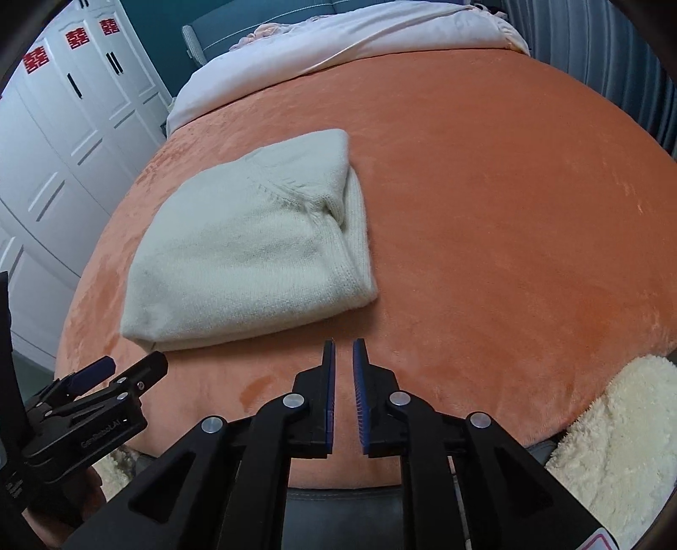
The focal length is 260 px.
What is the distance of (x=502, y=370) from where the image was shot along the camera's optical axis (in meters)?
0.142

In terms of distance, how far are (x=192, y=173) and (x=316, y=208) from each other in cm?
42.0

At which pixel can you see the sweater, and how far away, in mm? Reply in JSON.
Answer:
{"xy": [250, 250], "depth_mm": 183}

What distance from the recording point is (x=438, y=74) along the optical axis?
18.17 inches

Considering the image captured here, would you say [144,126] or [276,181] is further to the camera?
[144,126]

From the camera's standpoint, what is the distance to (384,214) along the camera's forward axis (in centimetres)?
23.8

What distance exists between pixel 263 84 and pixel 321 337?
93.7 centimetres

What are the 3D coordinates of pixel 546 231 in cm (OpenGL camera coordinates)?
(19.2, 4.9, -18.2)

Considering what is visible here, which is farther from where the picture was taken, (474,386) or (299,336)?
(299,336)

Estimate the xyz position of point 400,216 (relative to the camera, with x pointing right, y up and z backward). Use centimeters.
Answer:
(5.7, 6.3, -23.3)

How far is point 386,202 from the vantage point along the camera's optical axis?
247 mm

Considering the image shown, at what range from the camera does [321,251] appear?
16.7 centimetres

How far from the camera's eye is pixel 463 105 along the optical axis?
33.9cm

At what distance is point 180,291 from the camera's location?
0.175 m

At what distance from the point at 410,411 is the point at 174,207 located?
11.44 inches

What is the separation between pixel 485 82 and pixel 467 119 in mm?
281

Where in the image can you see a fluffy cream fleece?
(613, 444)

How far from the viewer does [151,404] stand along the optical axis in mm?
191

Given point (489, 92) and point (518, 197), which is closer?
point (518, 197)
